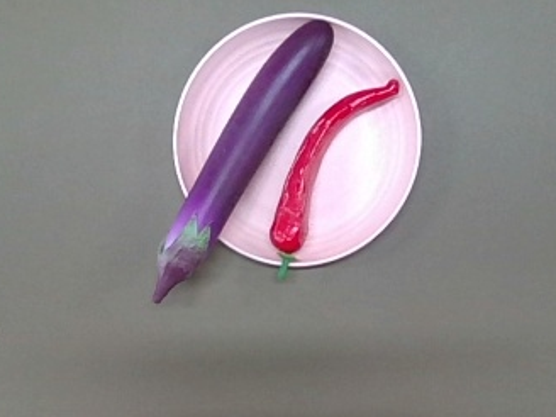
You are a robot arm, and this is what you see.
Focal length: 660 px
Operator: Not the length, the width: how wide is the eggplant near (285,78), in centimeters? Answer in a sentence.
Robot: The width across the eggplant near (285,78) works out to 3.6cm.
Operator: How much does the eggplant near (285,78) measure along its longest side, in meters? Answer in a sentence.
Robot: The longest visible dimension of the eggplant near (285,78) is 0.249m.
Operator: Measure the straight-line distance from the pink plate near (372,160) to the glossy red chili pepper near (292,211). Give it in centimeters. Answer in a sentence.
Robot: The segment joining the pink plate near (372,160) and the glossy red chili pepper near (292,211) has a length of 7.8cm.
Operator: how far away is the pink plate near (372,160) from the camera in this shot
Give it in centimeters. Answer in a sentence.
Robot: The z-distance from the camera to the pink plate near (372,160) is 52.8cm.
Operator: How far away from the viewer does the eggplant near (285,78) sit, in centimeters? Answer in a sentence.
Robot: The range from the camera to the eggplant near (285,78) is 49.7cm.
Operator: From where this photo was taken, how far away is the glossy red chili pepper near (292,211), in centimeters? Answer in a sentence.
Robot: Looking through the camera, the glossy red chili pepper near (292,211) is about 51.8cm away.
